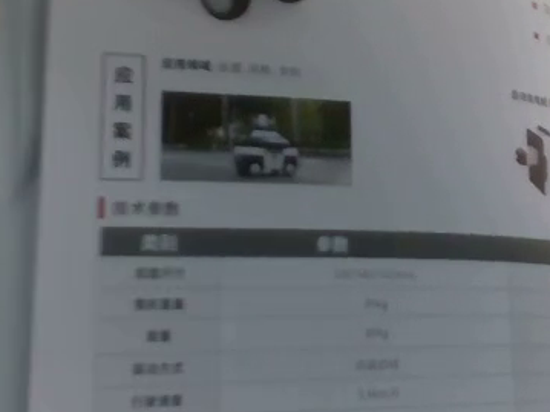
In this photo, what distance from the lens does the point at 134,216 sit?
0.242 m

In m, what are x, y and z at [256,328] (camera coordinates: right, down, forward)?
(-0.005, 0.033, 0.246)

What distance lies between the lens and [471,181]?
0.292 m

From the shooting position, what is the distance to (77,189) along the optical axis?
24.0 centimetres

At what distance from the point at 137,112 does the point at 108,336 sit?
6.1cm

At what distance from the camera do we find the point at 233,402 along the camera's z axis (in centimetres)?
23.8

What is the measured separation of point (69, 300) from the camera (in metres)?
0.231

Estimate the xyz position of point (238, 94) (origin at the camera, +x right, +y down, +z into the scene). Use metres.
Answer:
(-0.010, -0.031, 0.264)

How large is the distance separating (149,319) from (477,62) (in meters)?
0.145

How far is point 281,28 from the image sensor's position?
0.277 meters

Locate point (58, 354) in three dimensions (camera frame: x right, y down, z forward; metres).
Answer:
(-0.053, 0.036, 0.227)

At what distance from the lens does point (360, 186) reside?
0.272 meters

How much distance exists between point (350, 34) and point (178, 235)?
0.088 m

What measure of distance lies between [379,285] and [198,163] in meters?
0.062

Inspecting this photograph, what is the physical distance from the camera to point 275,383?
24.3cm

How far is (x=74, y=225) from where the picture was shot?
0.237 meters

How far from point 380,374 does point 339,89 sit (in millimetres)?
86

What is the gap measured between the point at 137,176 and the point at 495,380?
12.2cm
